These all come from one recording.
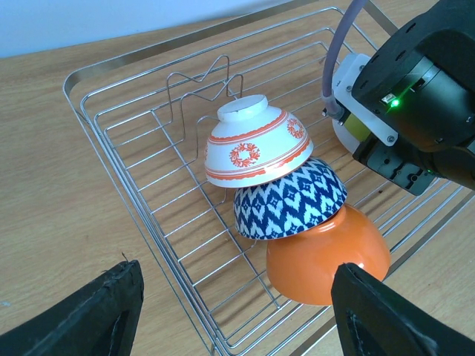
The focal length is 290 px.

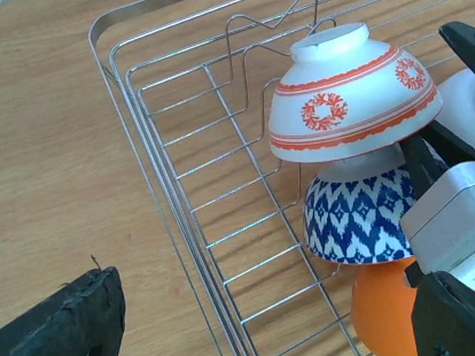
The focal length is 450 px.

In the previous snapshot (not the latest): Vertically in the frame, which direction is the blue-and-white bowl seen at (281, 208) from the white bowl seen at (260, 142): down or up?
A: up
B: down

B

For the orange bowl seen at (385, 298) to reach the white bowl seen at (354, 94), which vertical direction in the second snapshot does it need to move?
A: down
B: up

B

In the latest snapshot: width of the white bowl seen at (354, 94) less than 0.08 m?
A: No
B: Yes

A

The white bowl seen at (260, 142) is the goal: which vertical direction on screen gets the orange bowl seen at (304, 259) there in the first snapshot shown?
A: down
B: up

B

